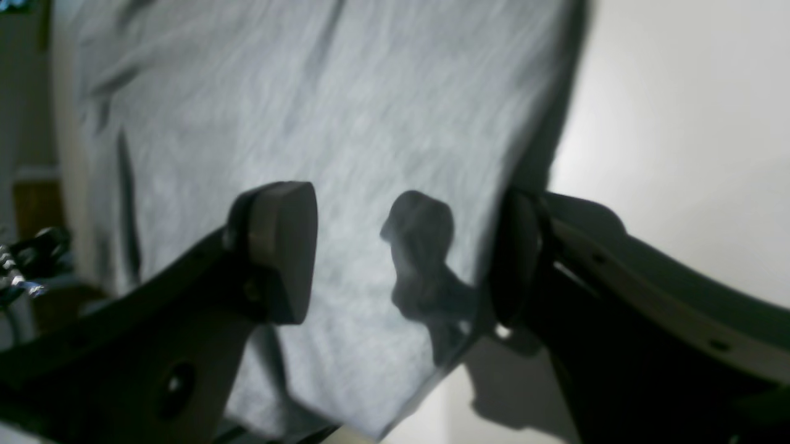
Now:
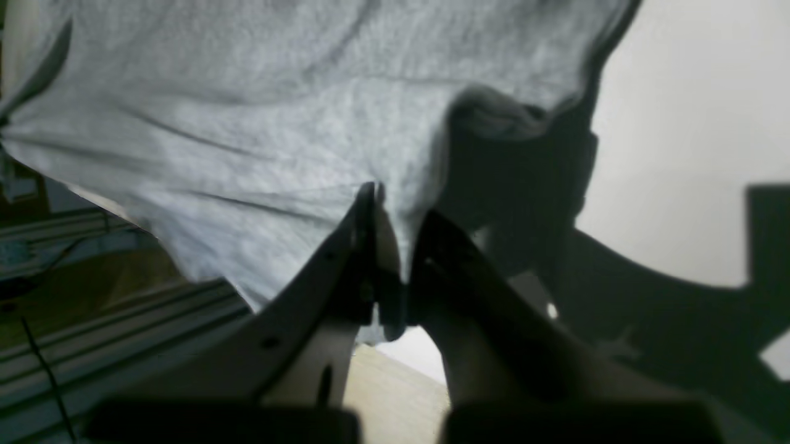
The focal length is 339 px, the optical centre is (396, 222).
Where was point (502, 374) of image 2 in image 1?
on the gripper
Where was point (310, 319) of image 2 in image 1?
on the gripper
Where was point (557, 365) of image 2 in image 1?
on the gripper
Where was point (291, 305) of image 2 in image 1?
on the gripper
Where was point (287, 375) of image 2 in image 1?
on the gripper
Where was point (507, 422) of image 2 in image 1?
on the gripper
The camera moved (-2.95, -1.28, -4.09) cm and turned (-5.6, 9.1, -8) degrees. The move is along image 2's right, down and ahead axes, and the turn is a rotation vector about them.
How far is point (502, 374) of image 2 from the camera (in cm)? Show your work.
Match in image 1: it moves with the camera, so can't triangulate
Depth by eye ≈ 5.8 cm
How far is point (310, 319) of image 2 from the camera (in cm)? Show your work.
Match in image 1: it moves with the camera, so can't triangulate
Depth by eye ≈ 6.3 cm
